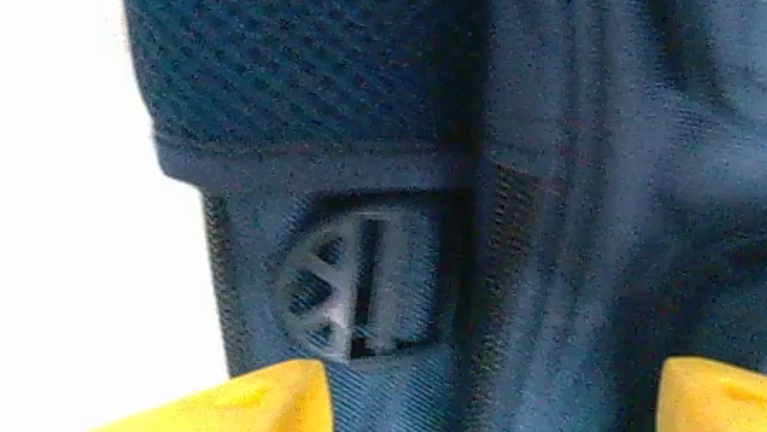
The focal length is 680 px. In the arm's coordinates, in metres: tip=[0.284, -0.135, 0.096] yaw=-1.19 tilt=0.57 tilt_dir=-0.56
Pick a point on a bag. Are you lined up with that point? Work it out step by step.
Bag: at (576, 56)
Going straight down, the gripper lands at: (494, 393)
Offset right in the image ≈ 0.008 m
Offset up in the image ≈ 0.046 m
Image right, in the arm's axes = (cos(yaw), sin(yaw)) = (cos(-1.19), sin(-1.19)) = (0.372, -0.928)
Image up, in the arm's axes = (-sin(yaw), cos(yaw)) = (0.928, 0.372)
Move = offset right × image right + offset up × image up = 0.008 × (0.372, -0.928) + 0.046 × (0.928, 0.372) = (0.046, 0.010) m
Goal = tip + move = (0.284, -0.135) + (0.046, 0.010) = (0.330, -0.125) m
Distance to move = √(0.046² + 0.010²) = 0.047 m
Lined up (within 0.02 m)? 0.047 ≥ 0.02, so no
